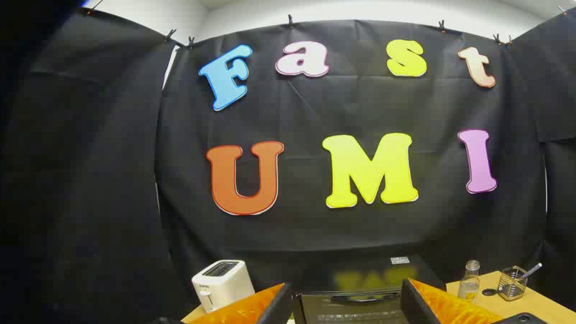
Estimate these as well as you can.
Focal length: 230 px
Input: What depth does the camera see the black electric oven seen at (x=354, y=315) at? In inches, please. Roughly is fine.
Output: It's roughly 14 inches from the lens.
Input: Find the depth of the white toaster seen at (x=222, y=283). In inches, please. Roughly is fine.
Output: The white toaster seen at (x=222, y=283) sits about 20 inches away.
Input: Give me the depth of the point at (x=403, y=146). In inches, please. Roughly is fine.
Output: The camera is 29 inches from the point at (x=403, y=146).
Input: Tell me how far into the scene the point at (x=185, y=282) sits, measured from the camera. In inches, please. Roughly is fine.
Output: Close to 30 inches.
